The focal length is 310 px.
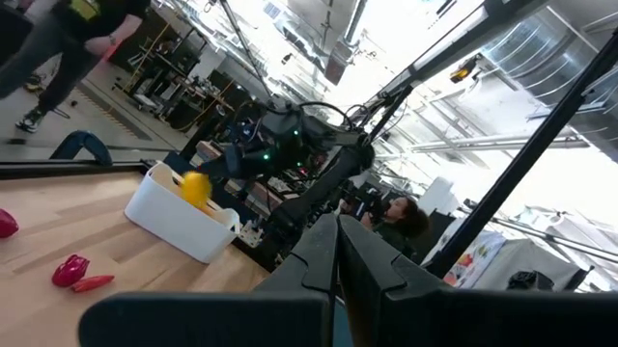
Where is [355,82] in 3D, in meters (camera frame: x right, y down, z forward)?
(0.707, -1.486, 4.930)

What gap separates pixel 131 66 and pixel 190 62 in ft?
2.980

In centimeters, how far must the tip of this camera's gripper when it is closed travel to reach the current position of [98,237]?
45.4

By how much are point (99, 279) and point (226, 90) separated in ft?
16.301

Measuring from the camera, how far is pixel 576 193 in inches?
144.01

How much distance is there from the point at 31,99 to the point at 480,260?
4536 mm

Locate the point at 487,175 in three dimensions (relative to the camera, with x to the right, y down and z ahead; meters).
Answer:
(2.524, -0.009, 4.459)

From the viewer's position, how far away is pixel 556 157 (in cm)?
344.4

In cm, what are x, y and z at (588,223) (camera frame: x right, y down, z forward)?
(340.5, 57.2, 379.8)

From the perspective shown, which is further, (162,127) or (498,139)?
(162,127)

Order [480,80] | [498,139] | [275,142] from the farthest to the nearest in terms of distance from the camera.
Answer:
[498,139]
[480,80]
[275,142]

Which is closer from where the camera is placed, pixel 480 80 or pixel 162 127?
pixel 480 80

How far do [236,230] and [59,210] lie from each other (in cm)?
27.9

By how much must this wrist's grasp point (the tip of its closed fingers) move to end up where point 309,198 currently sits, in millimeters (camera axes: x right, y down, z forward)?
(-14, 34, 659)

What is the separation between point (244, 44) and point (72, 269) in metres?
5.069

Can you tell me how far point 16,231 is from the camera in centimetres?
34.9

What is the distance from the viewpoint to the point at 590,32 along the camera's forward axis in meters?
2.136

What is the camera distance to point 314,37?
4.943 m

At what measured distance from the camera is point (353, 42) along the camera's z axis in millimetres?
4334

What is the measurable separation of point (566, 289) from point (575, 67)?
1.617 meters

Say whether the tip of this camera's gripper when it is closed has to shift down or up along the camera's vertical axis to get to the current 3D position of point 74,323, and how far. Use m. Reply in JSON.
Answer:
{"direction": "down", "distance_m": 0.125}

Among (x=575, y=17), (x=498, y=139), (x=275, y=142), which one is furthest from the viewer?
(x=498, y=139)

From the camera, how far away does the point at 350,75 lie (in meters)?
4.925

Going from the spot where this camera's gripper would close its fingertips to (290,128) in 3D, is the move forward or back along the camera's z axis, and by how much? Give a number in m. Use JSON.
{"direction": "forward", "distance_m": 0.448}

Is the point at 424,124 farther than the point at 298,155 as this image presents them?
Yes

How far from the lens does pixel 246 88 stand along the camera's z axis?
16.432 feet

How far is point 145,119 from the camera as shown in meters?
4.782
